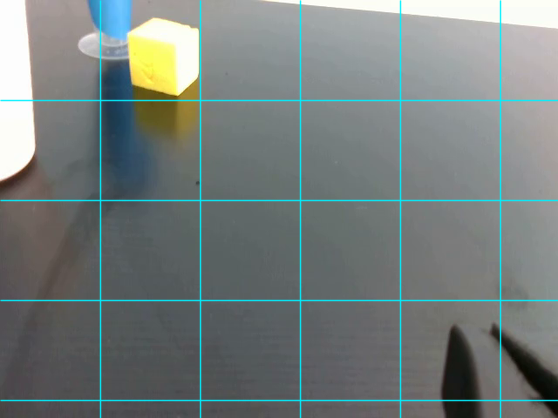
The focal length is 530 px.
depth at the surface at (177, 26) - 14.4 inches
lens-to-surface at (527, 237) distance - 10.6 inches
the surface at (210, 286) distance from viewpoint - 9.1 inches
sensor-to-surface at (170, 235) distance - 9.9 inches
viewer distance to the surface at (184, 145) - 12.3 inches
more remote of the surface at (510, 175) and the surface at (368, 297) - The surface at (510, 175)
